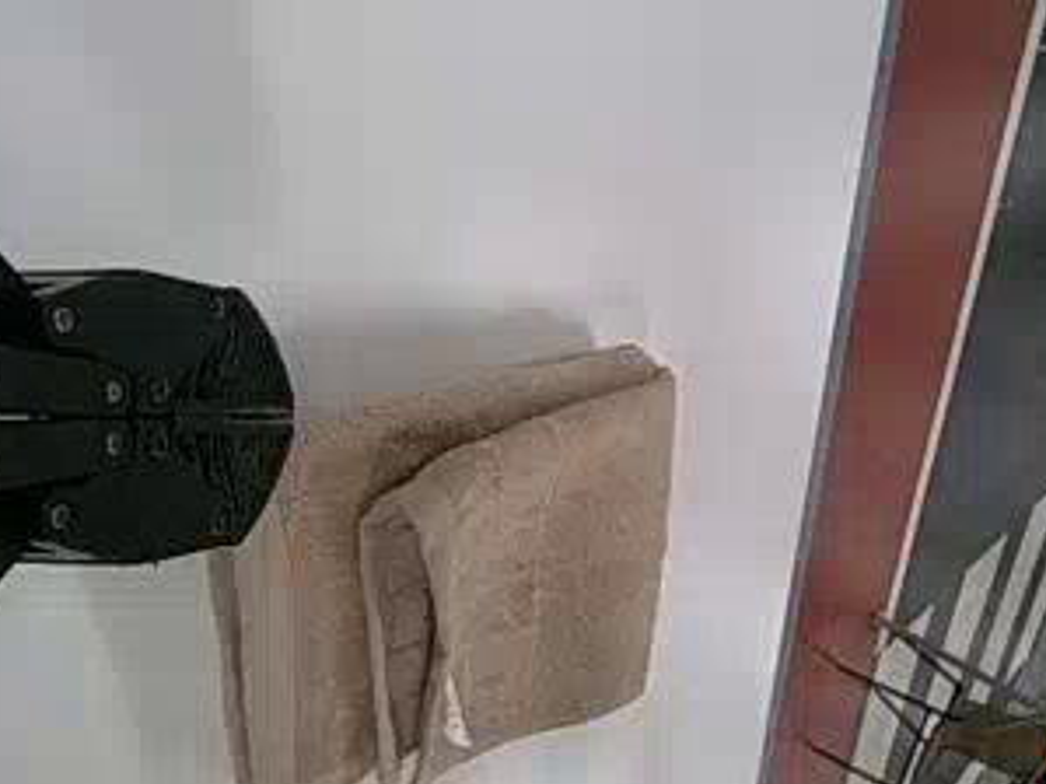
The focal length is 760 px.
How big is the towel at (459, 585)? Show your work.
Physical size: about 19.7 cm
Edges: (220, 631), (663, 546)
Apparent size = sqrt((663 - 220)^2 + (631 - 546)^2) = 451 px
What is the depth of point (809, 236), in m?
0.455
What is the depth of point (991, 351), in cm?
320.8
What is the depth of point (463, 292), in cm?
30.5
